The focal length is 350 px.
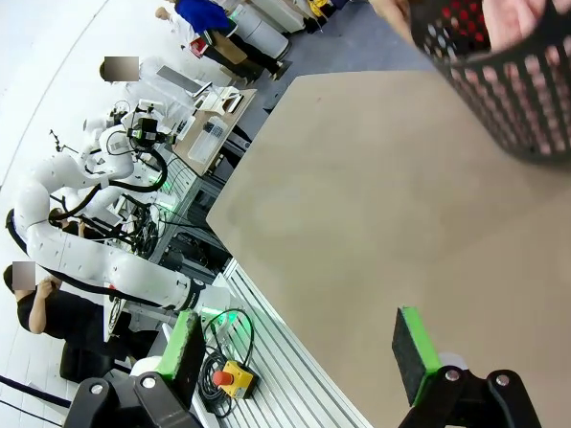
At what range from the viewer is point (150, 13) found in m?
3.319

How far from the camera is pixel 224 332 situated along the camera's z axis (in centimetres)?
102.1

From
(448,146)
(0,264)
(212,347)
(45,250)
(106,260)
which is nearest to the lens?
(448,146)

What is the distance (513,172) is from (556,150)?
0.336 ft

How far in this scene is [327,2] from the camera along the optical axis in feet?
11.371

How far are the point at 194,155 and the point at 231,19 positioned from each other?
2236mm

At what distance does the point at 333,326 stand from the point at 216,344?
1.918ft

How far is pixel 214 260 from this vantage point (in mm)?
2640

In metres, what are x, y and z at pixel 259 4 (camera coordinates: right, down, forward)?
(-0.311, -2.485, 3.570)

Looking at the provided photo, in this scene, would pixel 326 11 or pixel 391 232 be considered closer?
pixel 391 232

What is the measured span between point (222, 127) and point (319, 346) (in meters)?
1.676

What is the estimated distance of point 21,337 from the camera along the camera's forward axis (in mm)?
2789

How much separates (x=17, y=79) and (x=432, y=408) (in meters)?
4.455

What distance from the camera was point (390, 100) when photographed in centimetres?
71.3

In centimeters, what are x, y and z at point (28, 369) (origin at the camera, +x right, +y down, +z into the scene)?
(-267.9, 158.5, 261.1)

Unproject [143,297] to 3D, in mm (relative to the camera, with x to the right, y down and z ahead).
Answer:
(-401, 232, 898)

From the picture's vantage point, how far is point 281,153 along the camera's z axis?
0.973 meters

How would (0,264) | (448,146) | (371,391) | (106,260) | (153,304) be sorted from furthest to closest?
(0,264), (153,304), (106,260), (448,146), (371,391)

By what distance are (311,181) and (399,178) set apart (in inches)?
9.73

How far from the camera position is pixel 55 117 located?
3232 millimetres

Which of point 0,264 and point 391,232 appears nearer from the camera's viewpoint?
point 391,232

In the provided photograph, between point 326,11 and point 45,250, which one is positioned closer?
point 45,250

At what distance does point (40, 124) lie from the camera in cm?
317.5
